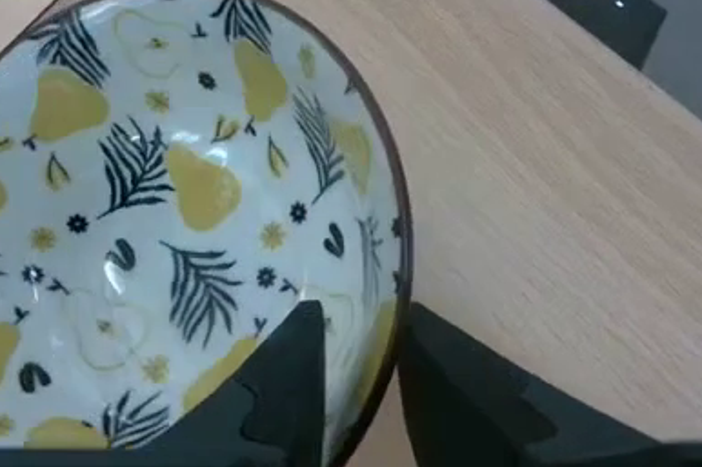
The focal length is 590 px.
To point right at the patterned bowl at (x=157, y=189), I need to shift 4.9 cm to the left and 0.8 cm up.
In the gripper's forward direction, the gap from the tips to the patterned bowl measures 5.3 cm.
